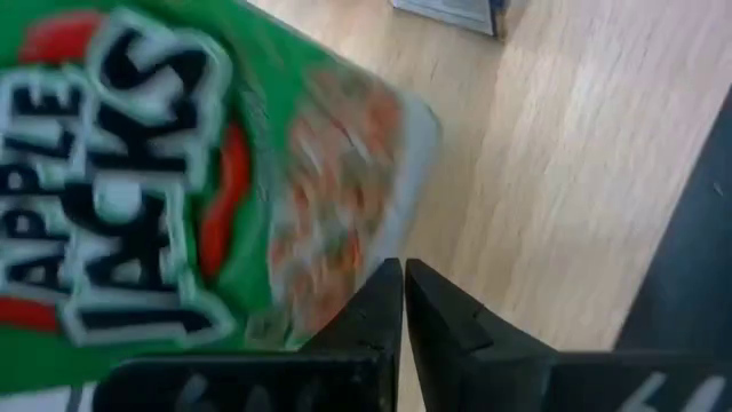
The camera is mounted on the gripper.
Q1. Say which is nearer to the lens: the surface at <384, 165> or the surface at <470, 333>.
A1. The surface at <470, 333>

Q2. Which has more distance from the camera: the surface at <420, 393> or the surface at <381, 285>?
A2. The surface at <420, 393>

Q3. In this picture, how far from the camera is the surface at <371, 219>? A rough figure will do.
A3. 123 mm

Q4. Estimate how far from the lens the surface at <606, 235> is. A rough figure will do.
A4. 109 mm

